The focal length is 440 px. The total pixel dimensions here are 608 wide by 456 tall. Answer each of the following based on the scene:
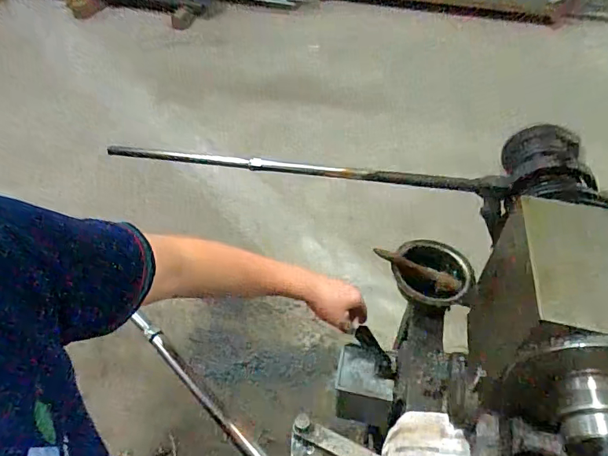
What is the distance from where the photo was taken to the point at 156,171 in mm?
1949

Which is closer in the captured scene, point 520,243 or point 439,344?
point 520,243

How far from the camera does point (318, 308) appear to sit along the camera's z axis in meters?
0.618

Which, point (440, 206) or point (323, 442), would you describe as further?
point (440, 206)

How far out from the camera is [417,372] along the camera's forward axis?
26.31 inches

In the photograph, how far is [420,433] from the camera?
0.588 meters

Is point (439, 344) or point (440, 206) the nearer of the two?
point (439, 344)

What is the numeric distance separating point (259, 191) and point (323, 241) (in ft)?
1.167

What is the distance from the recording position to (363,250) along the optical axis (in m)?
1.715

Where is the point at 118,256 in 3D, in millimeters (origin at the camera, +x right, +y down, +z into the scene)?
(-158, 24, 377)

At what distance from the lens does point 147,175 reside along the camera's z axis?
1940 mm

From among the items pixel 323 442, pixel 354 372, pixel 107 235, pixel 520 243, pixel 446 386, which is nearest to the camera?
pixel 107 235

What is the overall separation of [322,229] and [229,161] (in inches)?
44.02

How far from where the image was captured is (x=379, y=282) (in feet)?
5.401

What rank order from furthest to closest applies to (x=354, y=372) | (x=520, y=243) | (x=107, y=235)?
(x=354, y=372) > (x=520, y=243) > (x=107, y=235)

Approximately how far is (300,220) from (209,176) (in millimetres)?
434

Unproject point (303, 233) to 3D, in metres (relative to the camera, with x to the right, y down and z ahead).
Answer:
(-0.001, 0.023, 1.841)

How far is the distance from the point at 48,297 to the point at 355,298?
374 millimetres

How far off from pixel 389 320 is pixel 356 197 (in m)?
0.464

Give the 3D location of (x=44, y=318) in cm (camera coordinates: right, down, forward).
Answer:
(-22.3, 7.8, 38.1)

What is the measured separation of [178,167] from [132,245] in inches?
62.38

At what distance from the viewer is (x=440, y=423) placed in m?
0.586

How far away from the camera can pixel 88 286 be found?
377 millimetres
